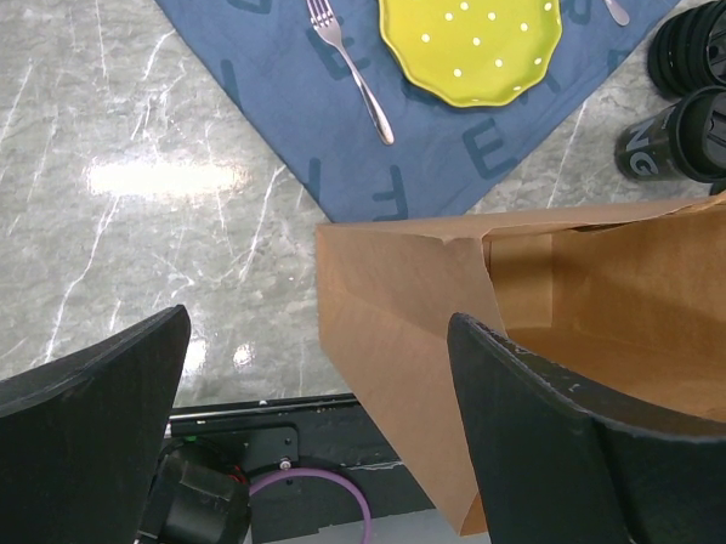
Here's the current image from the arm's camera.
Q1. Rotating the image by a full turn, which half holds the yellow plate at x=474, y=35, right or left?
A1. Right.

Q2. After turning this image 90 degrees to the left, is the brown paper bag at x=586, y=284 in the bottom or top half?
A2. Top.

